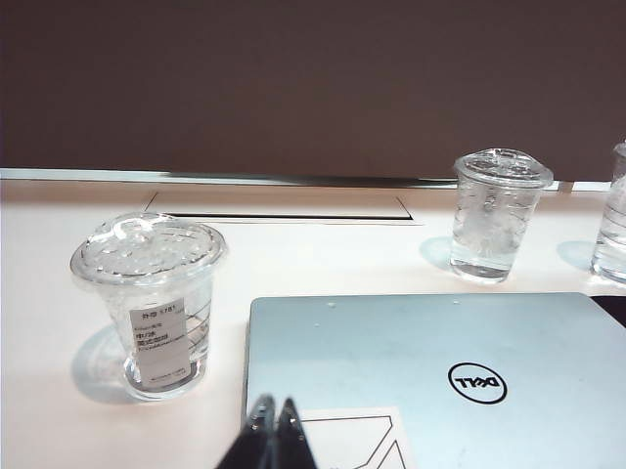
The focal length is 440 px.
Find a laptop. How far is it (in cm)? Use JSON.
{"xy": [430, 375], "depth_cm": 32.5}
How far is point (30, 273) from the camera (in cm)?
46.0
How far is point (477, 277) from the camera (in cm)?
49.2
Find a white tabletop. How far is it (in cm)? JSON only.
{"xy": [59, 411], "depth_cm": 30.4}
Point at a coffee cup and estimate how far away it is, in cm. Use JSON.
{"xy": [152, 304], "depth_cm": 27.2}
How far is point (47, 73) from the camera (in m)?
0.63
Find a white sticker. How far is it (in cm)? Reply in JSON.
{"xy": [347, 441], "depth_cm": 27.0}
